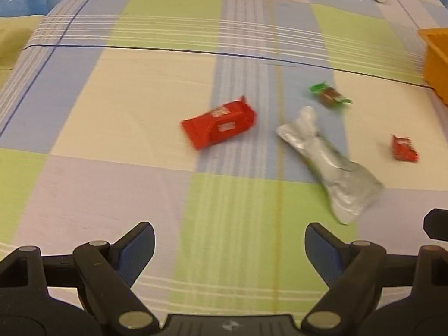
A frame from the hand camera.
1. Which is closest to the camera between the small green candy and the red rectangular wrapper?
It looks like the red rectangular wrapper is nearer.
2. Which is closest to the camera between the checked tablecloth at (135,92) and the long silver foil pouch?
It looks like the long silver foil pouch is nearer.
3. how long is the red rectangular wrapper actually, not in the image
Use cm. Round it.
around 7 centimetres
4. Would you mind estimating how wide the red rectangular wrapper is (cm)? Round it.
That'd be about 3 centimetres.
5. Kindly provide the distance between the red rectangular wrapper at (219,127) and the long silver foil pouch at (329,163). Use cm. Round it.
Around 10 centimetres, point to point.
